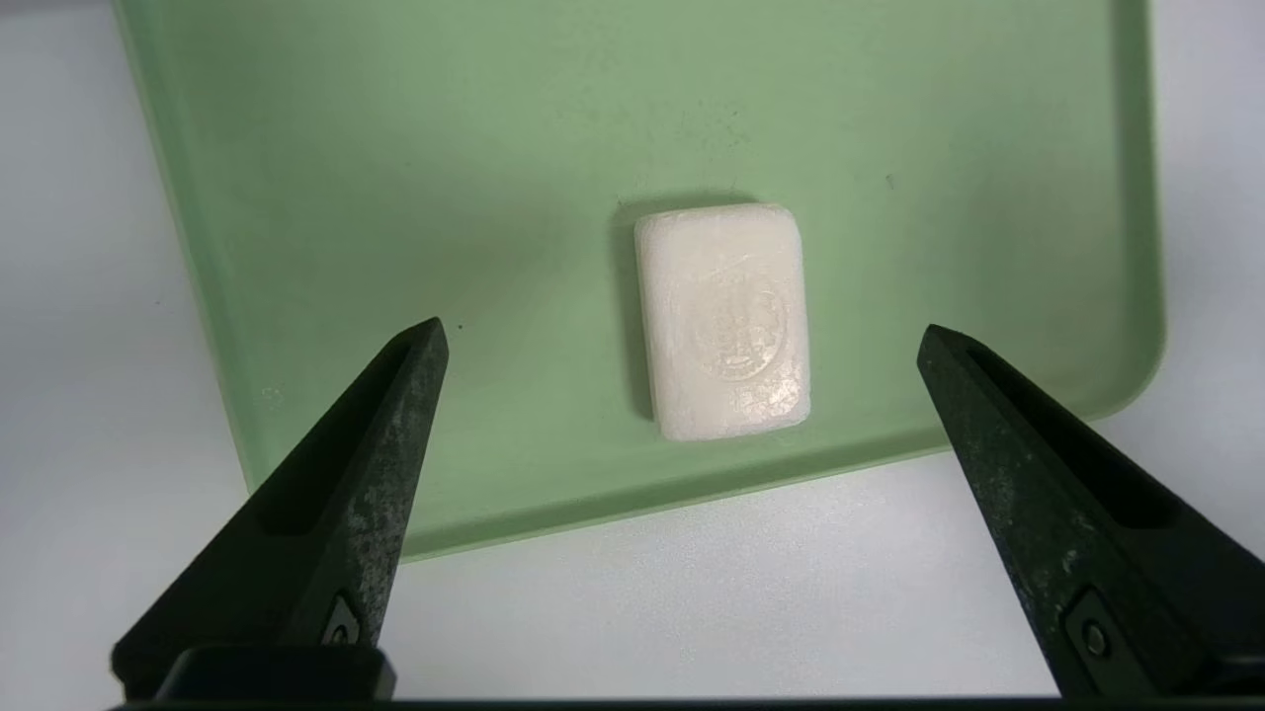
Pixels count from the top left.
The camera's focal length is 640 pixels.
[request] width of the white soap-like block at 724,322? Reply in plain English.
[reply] The true width of the white soap-like block at 724,322 is 6 centimetres.
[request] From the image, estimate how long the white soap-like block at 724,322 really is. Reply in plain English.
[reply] The longest side of the white soap-like block at 724,322 is approximately 9 centimetres.
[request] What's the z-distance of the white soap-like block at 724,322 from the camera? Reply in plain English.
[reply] The z-distance from the camera to the white soap-like block at 724,322 is 23 centimetres.
